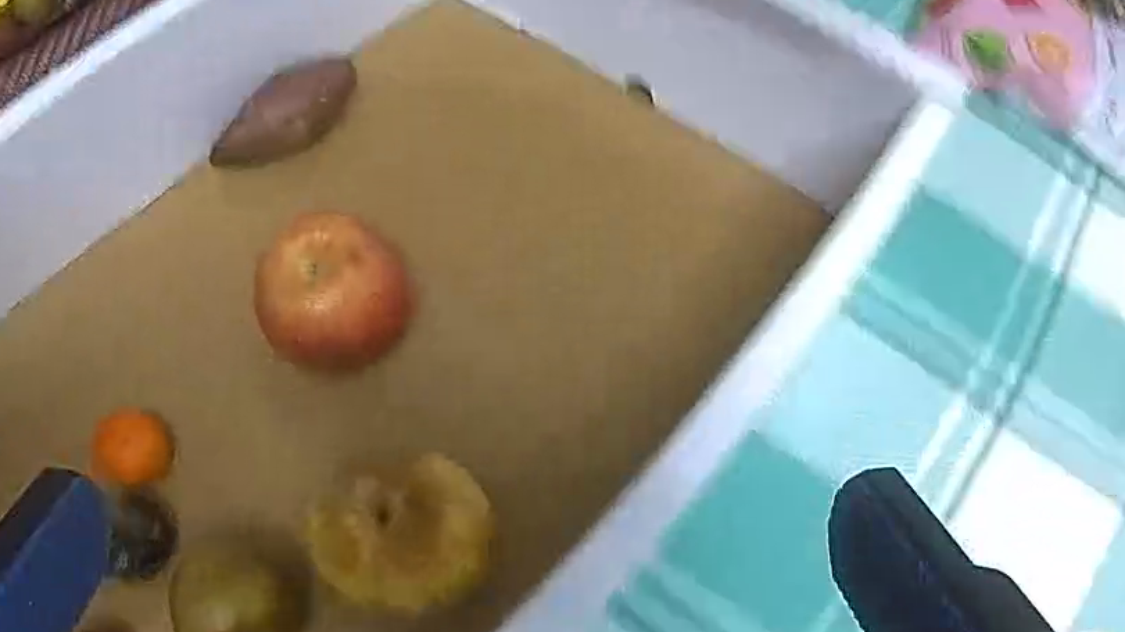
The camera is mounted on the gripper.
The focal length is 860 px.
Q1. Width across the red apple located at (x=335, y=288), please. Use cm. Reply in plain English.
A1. For the red apple located at (x=335, y=288), the width is 6.7 cm.

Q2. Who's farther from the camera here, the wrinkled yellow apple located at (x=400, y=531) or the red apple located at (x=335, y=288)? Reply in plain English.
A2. Between the wrinkled yellow apple located at (x=400, y=531) and the red apple located at (x=335, y=288), the more distant from the lens is the red apple.

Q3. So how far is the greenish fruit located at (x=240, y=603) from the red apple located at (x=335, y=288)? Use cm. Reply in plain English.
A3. The straight-line distance between the greenish fruit located at (x=240, y=603) and the red apple located at (x=335, y=288) is 13.0 cm.

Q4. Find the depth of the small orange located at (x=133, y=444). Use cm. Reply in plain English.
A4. The small orange located at (x=133, y=444) lies at roughly 33.5 cm from the camera.

